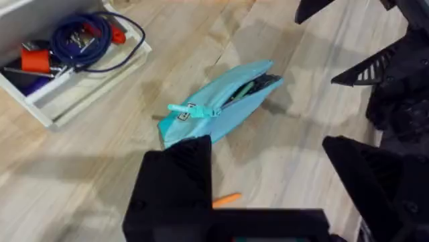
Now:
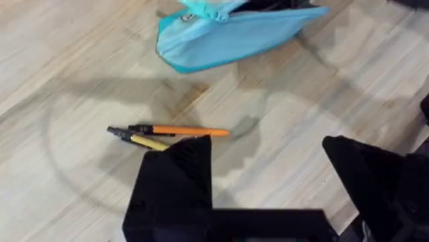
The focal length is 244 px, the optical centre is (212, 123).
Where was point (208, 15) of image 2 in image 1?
[208, 114]
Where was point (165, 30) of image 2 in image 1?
[168, 131]
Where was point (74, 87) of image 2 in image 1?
[101, 204]
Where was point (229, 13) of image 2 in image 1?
[220, 107]
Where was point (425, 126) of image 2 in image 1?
[376, 130]
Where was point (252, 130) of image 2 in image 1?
[257, 185]
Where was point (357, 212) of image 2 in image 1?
[360, 218]
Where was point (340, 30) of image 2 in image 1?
[290, 85]
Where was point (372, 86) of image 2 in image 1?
[328, 115]
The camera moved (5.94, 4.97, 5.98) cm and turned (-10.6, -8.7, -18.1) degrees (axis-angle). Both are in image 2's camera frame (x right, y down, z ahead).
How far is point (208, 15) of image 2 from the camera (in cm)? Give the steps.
Match in image 1: (208, 114)
Lens distortion: small
Corrected for the turn = (208, 114) rotated by (10.6, 8.7, 18.1) degrees = (255, 73)
Disparity in y = 73 - 15 = 58 px
Pixels from centre = 73 - 123 = -50 px
Depth = (focal length · move down - pixels from centre · move ahead) / disparity = (244 · 4.97 - (-50) · 5.98) / 58 = (1212.68 - (-299)) / 58 = 1511.68 / 58 = 26.1 cm
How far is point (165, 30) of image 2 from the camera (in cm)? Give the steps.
Match in image 1: (168, 131)
Lens distortion: small
Corrected for the turn = (168, 131) rotated by (10.6, 8.7, 18.1) degrees = (211, 78)
Disparity in y = 78 - 30 = 48 px
Pixels from centre = 78 - 123 = -45 px
Depth = (focal length · move down - pixels from centre · move ahead) / disparity = (244 · 4.97 - (-45) · 5.98) / 48 = (1212.68 - (-269.1)) / 48 = 1481.78 / 48 = 30.9 cm
